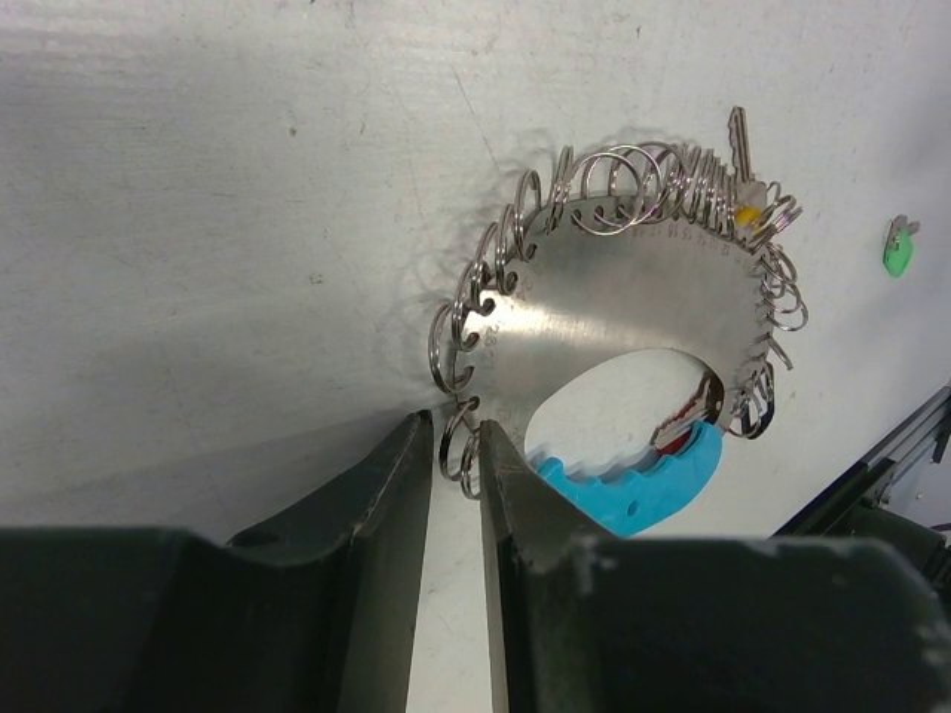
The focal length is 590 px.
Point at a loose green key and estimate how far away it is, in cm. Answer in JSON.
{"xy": [896, 247], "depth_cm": 35.4}
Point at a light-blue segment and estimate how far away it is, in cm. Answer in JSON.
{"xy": [632, 490], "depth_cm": 21.4}
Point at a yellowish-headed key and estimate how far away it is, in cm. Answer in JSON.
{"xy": [748, 213], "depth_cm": 22.1}
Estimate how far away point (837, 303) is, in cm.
32.7
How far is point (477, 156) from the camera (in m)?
0.139
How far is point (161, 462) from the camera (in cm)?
11.3
